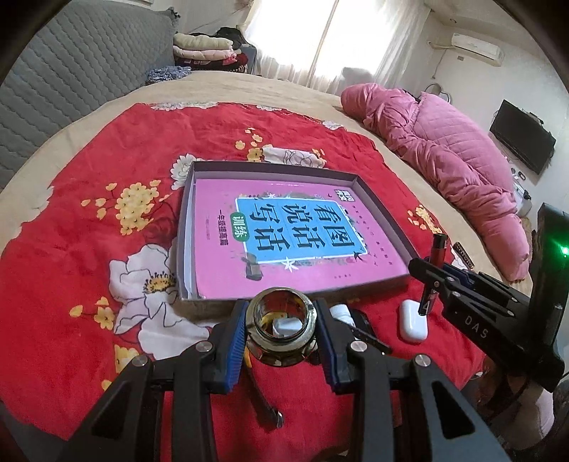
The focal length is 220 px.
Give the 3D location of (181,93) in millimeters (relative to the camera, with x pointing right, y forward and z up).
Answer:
(-389, 622, 601)

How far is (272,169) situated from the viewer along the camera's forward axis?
336mm

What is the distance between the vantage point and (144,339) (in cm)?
14.4

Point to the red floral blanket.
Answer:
[71,249]

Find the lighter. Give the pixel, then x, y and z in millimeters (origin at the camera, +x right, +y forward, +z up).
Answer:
(436, 259), at (138, 160, -10)

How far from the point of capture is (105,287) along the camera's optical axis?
16.0cm

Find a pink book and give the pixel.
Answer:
(285, 231)

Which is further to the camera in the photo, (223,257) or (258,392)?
(223,257)

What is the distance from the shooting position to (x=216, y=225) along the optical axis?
25.3 centimetres

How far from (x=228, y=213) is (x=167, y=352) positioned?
18.4 centimetres

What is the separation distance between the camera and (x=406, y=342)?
0.718 ft

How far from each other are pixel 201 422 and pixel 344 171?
50.2cm

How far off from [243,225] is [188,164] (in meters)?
0.159

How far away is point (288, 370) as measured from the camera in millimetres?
172

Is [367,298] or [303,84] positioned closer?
[367,298]

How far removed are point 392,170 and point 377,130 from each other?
0.383m

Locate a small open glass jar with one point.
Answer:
(281, 325)

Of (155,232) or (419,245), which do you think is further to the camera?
(419,245)

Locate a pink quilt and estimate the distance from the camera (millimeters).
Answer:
(445, 160), 597 millimeters

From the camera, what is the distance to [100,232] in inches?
7.79

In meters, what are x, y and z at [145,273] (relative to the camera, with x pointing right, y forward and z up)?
(-0.131, 0.180, -0.023)

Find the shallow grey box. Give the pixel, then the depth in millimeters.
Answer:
(189,213), 249 millimeters

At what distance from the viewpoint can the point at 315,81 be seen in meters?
2.122
